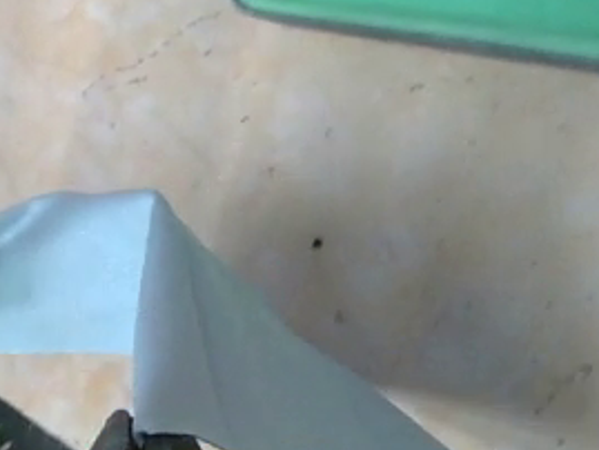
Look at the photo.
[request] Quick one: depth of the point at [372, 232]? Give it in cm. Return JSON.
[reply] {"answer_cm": 24.4}
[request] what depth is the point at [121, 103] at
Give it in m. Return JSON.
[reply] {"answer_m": 0.310}
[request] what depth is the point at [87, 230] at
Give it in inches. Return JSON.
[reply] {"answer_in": 7.4}
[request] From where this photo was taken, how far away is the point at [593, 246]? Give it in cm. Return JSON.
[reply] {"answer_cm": 20.9}
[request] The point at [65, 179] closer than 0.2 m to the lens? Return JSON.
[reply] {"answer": false}
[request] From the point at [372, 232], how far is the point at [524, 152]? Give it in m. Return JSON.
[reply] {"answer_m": 0.045}
